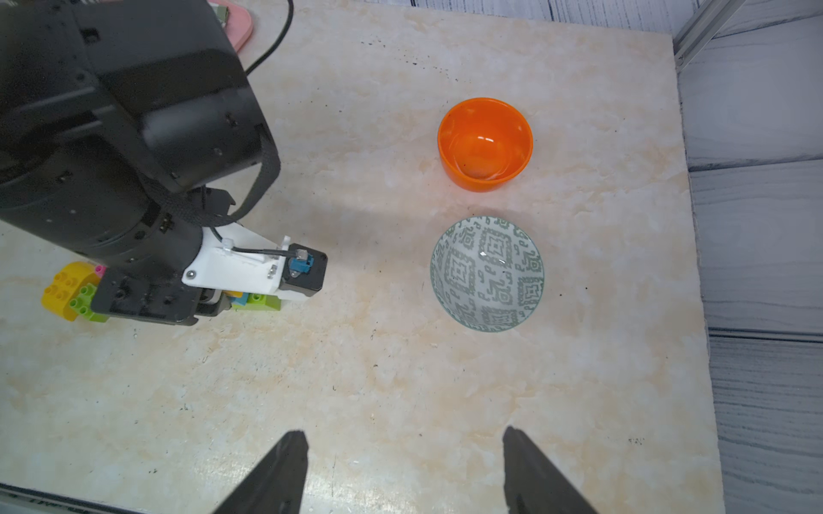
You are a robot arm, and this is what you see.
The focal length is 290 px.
How far are the pincers' tips from the patterned bowl near (487, 263)?

10.2 inches

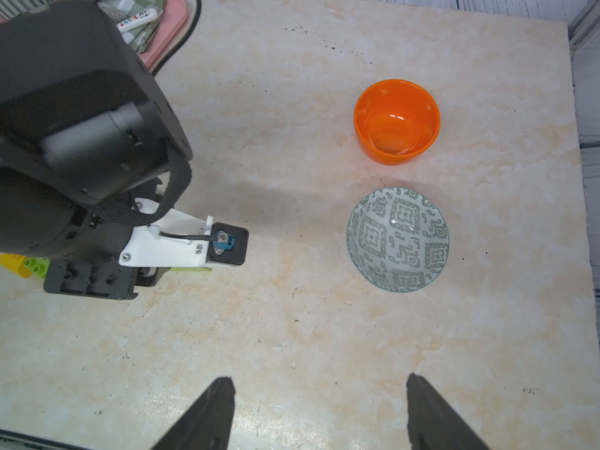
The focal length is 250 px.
How far are the pincers' tips from the patterned bowl near (397, 231)?

9.9 inches

